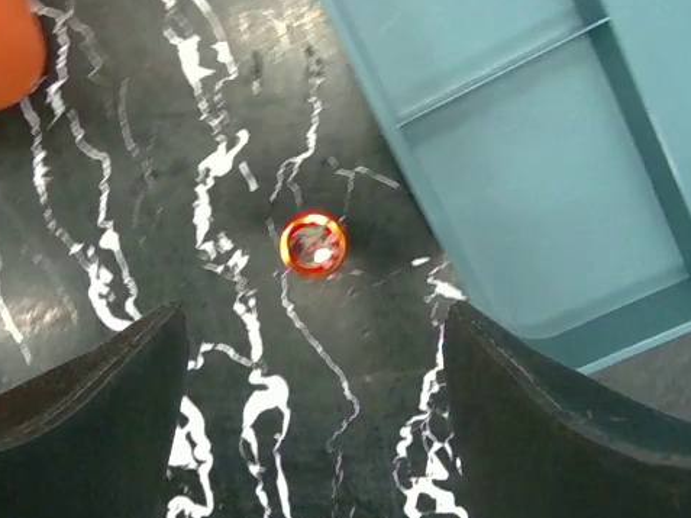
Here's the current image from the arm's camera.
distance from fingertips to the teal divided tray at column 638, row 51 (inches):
6.1
